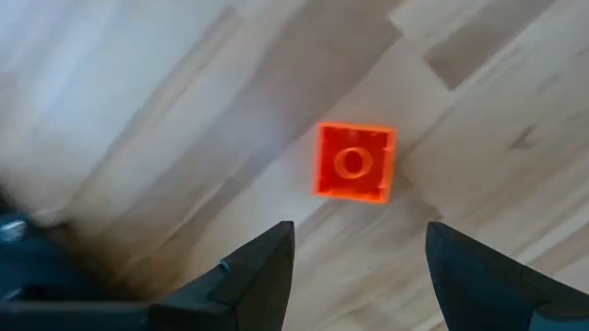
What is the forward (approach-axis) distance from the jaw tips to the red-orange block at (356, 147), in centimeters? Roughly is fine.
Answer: 5
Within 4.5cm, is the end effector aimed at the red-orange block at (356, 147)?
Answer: yes
